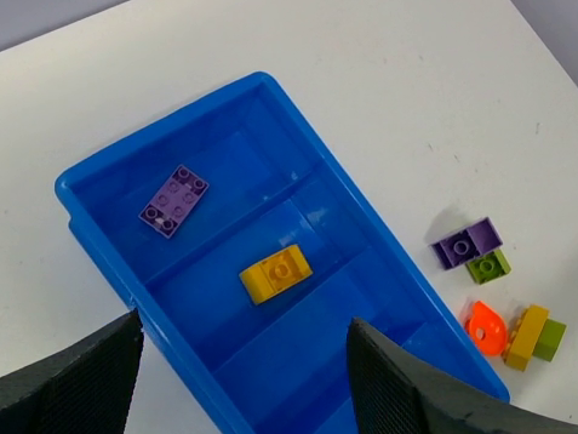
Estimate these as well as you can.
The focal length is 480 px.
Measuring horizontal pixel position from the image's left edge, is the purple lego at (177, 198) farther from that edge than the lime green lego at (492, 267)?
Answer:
No.
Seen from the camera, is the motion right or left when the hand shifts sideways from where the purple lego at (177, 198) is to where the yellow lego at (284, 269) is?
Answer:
Right.
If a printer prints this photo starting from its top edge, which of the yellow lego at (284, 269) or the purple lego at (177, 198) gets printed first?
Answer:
The purple lego.
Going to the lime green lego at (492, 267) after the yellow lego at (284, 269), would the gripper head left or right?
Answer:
Right.
